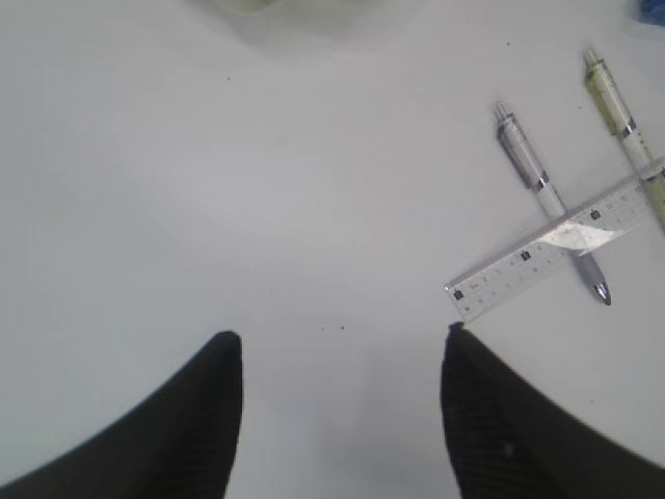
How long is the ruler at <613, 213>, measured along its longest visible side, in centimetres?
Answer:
Measured along its longest side, the ruler at <613, 213> is about 13.9 cm.
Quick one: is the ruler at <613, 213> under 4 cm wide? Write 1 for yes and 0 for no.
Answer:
1
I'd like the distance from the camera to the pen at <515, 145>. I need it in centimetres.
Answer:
The depth of the pen at <515, 145> is 33.0 cm.
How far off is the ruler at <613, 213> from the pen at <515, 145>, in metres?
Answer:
Measured point to point, the pen at <515, 145> and the ruler at <613, 213> are 0.074 m apart.
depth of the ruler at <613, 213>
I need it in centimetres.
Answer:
From the lens, the ruler at <613, 213> is about 32.4 cm away.
